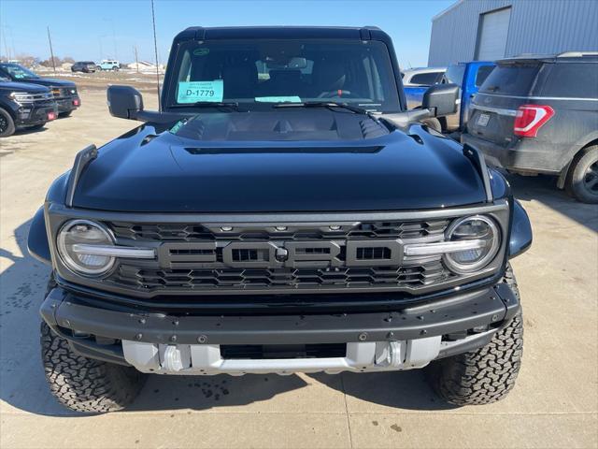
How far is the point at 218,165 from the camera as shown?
193 cm

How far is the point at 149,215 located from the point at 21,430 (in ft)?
4.85

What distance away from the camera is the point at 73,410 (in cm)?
240

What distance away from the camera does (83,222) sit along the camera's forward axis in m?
1.79

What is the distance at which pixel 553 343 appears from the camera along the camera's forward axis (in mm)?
3068

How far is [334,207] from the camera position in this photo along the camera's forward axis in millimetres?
1722

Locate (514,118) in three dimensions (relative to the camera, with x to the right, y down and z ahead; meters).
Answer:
(2.67, -1.31, 5.82)

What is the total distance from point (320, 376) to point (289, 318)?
111 centimetres

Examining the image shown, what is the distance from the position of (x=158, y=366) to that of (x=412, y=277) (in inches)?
41.4

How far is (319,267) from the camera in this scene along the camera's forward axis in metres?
1.78

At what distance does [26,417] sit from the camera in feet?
7.95

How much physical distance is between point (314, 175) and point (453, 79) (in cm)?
970

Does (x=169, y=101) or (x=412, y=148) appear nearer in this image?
(x=412, y=148)

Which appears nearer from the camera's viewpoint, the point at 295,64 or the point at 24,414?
the point at 24,414

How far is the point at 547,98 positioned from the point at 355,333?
17.1 ft

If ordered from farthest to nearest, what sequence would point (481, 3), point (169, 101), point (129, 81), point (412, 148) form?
1. point (129, 81)
2. point (481, 3)
3. point (169, 101)
4. point (412, 148)

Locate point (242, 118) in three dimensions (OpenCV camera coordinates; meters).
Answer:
(-0.34, -0.63, 2.79)

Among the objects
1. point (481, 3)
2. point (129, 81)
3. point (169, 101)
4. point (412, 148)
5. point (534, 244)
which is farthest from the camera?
point (129, 81)

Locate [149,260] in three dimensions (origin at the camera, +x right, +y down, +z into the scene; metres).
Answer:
(-0.57, 0.14, 1.79)

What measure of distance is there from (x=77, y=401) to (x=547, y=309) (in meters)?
3.18

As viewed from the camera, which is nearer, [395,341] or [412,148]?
[395,341]

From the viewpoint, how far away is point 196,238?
1.76m

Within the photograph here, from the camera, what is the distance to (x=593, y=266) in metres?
4.26
